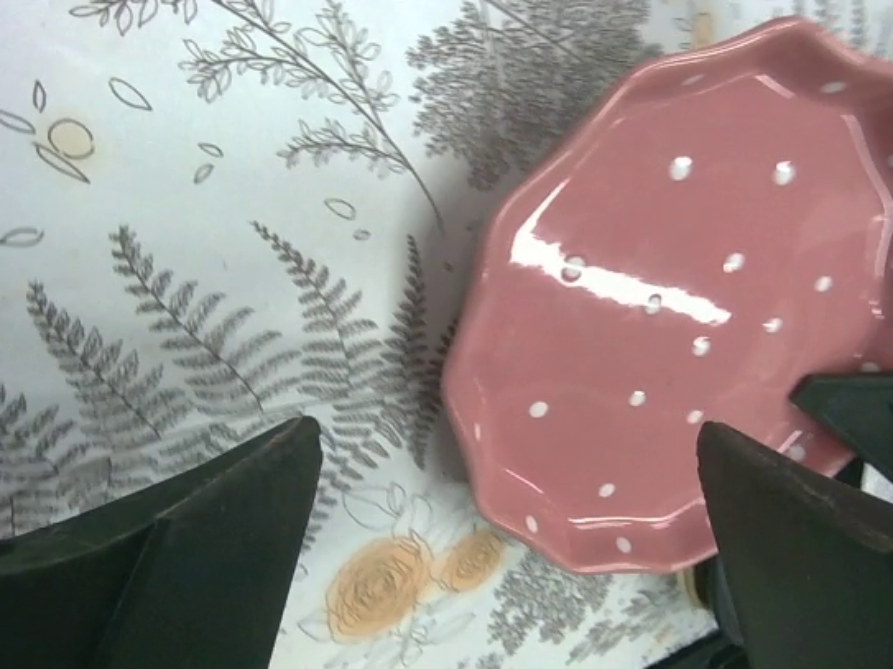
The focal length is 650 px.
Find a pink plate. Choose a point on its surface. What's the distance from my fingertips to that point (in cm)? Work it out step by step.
Where the fingertips would meet: pixel (507, 436), depth ~ 14.9 cm
Pink plate: pixel (735, 232), depth ~ 21.4 cm
Ahead = object depth - fingertip depth = 21.4 - 14.9 = 6.5 cm
Right of the fingertips ~ 7.5 cm
Down from the fingertips ~ -6.0 cm
Straight-line distance = sqrt(ahead**2 + right**2 + down**2) = sqrt(6.5**2 + 7.5**2 + (-6.0)**2) = 11.6 cm
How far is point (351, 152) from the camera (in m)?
0.162
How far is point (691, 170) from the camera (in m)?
0.196
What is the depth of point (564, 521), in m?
0.244
